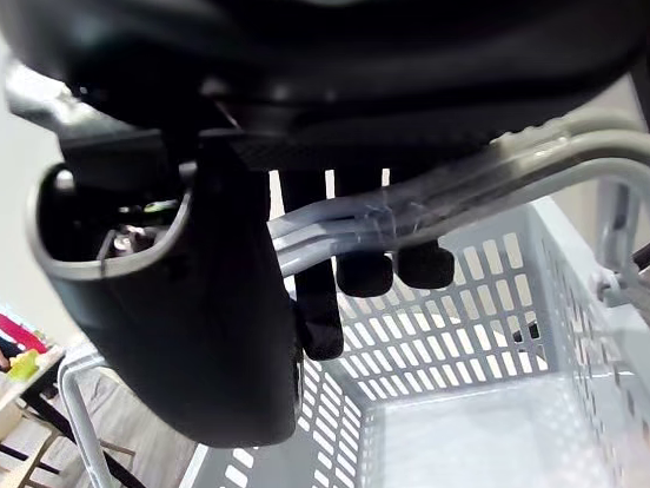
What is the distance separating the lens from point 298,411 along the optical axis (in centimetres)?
9.9

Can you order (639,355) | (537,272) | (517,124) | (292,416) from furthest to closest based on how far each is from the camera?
(537,272)
(639,355)
(292,416)
(517,124)

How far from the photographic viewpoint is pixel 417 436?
14.54 inches

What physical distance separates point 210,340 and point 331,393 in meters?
0.330

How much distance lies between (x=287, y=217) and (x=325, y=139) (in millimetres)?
35

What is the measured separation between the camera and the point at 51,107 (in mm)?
52

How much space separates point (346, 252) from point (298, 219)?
1.5 cm

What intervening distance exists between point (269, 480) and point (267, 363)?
254 millimetres

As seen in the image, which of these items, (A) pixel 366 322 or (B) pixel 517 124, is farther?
(A) pixel 366 322

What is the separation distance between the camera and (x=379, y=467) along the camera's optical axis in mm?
364

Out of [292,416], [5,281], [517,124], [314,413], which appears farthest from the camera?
[5,281]

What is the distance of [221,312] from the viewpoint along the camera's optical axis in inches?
2.36

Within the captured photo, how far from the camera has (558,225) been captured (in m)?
0.207

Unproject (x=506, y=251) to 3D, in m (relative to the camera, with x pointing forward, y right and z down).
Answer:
(0.262, 0.132, 0.006)

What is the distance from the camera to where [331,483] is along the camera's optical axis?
0.325m

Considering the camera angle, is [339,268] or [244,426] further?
[339,268]

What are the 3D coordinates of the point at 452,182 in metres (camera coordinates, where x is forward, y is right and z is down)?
(0.081, 0.028, -0.014)

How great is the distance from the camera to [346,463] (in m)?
0.354

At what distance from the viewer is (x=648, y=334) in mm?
139

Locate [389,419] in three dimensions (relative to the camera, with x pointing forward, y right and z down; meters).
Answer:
(0.392, 0.072, 0.195)

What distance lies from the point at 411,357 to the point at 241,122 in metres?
0.336

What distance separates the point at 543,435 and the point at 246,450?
0.841 ft
